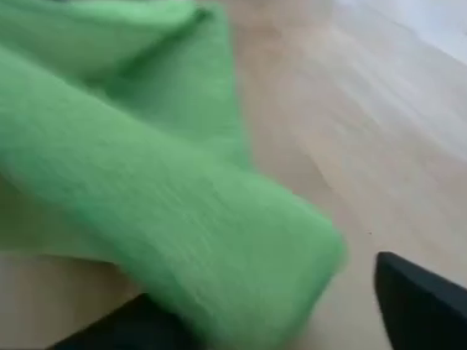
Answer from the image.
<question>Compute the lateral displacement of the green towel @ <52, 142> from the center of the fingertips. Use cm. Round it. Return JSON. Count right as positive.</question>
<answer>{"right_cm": -5}</answer>
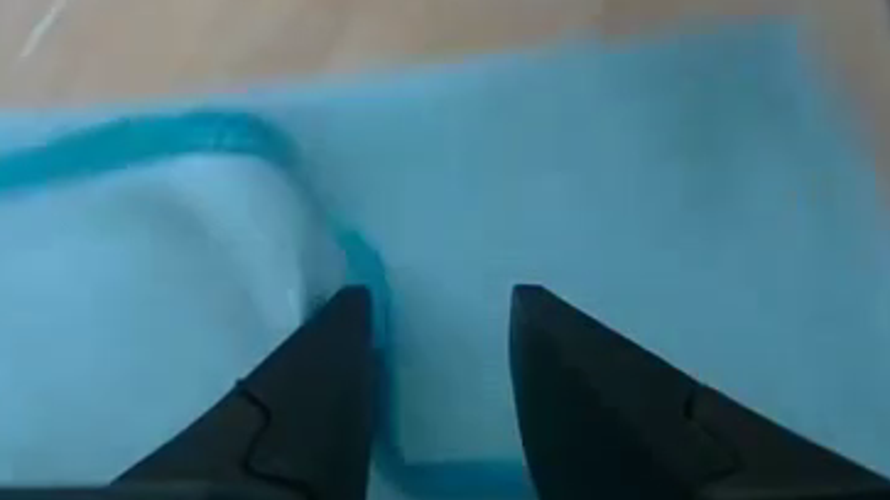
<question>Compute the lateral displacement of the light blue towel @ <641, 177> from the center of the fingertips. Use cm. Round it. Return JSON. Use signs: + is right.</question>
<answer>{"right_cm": 4}</answer>
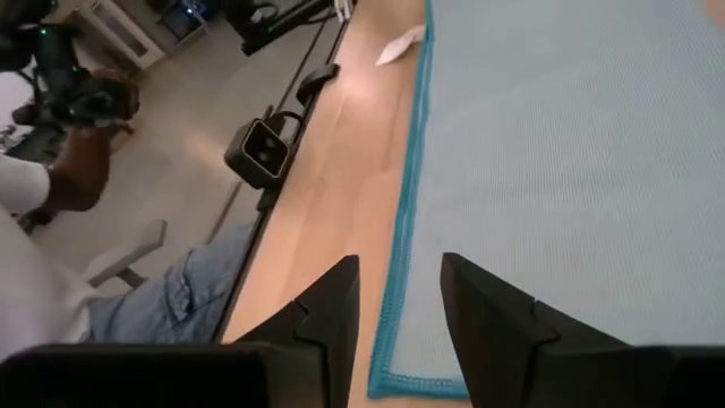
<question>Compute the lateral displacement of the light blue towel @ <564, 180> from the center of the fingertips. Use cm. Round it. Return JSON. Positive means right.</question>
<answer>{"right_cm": 9}</answer>
